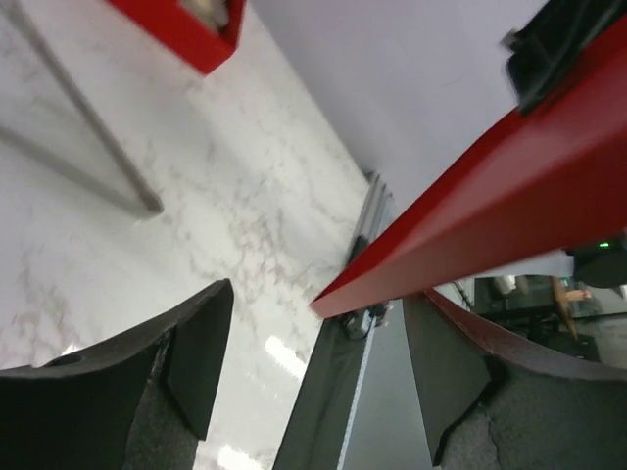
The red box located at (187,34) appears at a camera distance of 47.0 centimetres.
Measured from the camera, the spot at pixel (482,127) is 76.3 centimetres away.
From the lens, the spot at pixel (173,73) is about 49.1 centimetres away.
